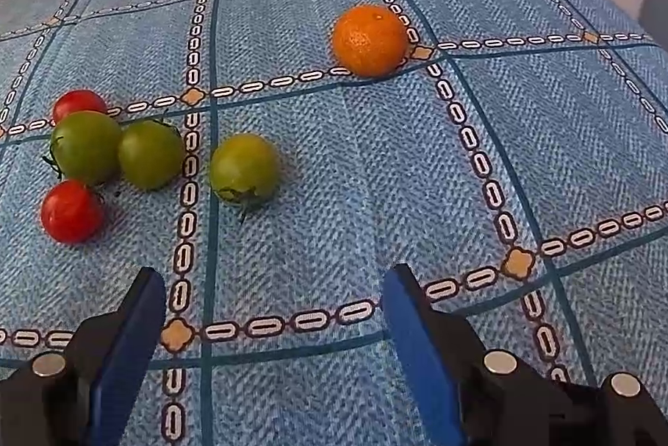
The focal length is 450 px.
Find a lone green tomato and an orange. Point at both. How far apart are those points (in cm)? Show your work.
Lone green tomato: at (242, 168), depth ~ 17.2 cm
Orange: at (370, 40), depth ~ 21.2 cm
Offset in the image plane ~ 8.4 cm
Depth offset = 21.2 - 17.2 = 4.0 cm
Total distance = sqrt(offset in the image plane**2 + depth offset**2) = sqrt(8.4**2 + 4.0**2) = 9.3 cm
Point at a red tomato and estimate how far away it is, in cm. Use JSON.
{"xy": [71, 211], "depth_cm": 16.9}
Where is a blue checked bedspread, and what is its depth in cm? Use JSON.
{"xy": [608, 129], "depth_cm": 18.1}
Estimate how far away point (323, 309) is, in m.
0.15
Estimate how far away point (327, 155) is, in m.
0.20
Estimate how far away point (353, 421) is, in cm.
12.1
